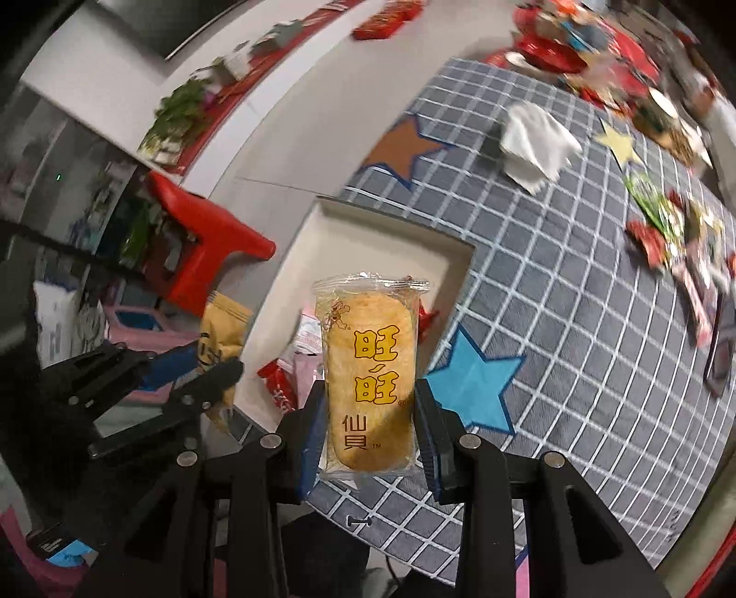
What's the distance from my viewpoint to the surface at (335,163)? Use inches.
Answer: The depth is 40.9 in.
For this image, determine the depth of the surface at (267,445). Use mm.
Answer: Looks like 75 mm.
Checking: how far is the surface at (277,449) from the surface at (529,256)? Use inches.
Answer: Roughly 12.2 in.
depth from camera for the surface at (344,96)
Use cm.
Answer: Its depth is about 111.3 cm.
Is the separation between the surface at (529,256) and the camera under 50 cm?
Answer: yes
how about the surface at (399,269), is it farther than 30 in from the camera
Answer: no
